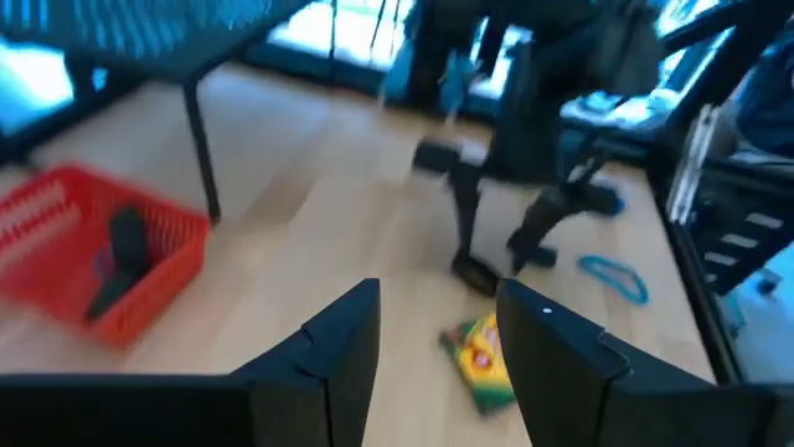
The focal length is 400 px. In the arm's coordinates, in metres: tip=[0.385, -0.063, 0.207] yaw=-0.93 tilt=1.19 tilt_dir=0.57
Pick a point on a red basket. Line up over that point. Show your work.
Red basket: at (56, 211)
Going straight down, the gripper lands: below the image
Error right in the image ≈ -0.280 m
Error up in the image ≈ 0.192 m
Image right, in the arm's axes = (cos(yaw), sin(yaw)) = (cos(-0.93), sin(-0.93)) = (0.598, -0.802)
Image up, in the arm's axes = (-sin(yaw), cos(yaw)) = (0.802, 0.598)
Move = error right · image right + error up · image up = -0.280 · (0.598, -0.802) + 0.192 · (0.802, 0.598) = (-0.013, 0.339) m
Target = tip + move = (0.385, -0.063) + (-0.013, 0.339) = (0.372, 0.276) m
Distance to move = √((-0.013)² + 0.339²) = 0.339 m
Lined up before moving (within 0.02 m)? 0.339 ≥ 0.02, so no
